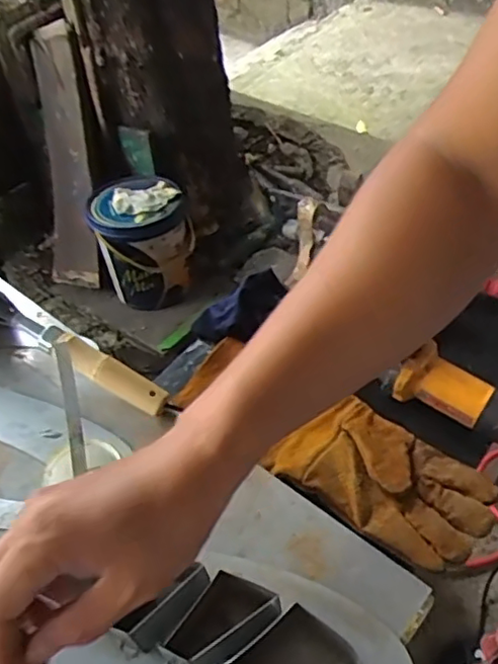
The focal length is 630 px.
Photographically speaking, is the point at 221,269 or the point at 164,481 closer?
the point at 164,481

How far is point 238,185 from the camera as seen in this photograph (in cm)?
189.4

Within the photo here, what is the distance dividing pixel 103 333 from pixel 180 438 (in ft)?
4.150

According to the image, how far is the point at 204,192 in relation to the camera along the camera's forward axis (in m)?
1.768

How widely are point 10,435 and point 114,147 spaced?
3.541 ft

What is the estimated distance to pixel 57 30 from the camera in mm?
1488

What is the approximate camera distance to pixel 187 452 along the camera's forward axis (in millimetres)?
323

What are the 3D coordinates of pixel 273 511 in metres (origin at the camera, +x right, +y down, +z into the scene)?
(0.022, 0.155, 0.539)

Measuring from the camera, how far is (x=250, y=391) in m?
0.335

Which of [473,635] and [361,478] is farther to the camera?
[473,635]

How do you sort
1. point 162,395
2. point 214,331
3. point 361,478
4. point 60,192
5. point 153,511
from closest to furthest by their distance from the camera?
point 153,511, point 162,395, point 361,478, point 214,331, point 60,192

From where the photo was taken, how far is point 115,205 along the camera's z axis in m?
1.459

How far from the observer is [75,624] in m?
0.306

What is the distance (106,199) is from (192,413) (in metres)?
1.220

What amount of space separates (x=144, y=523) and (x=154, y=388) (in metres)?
0.306

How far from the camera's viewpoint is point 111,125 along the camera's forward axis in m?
1.520

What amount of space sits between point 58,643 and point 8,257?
62.21 inches

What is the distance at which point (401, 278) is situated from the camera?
1.172 feet

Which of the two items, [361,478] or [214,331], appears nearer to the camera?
[361,478]

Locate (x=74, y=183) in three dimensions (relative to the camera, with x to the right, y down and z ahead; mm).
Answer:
(-432, -367, 1603)

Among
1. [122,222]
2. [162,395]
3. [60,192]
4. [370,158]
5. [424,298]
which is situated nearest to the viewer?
[424,298]

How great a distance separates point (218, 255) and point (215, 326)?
813 millimetres

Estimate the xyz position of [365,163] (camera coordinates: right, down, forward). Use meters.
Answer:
(0.429, -0.616, 2.323)
